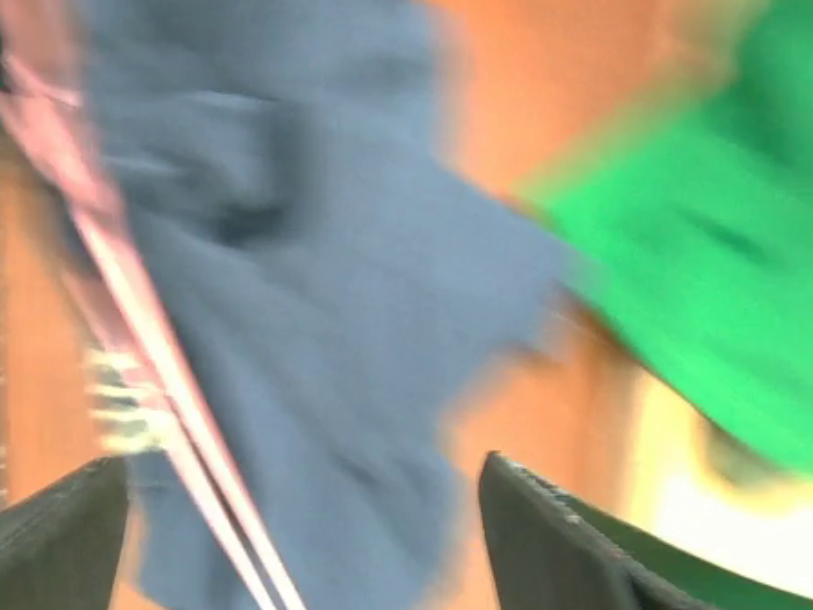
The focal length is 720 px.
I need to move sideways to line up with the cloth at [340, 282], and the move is 1.9 centimeters to the right.
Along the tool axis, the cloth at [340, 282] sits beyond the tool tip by 22.4 centimeters.
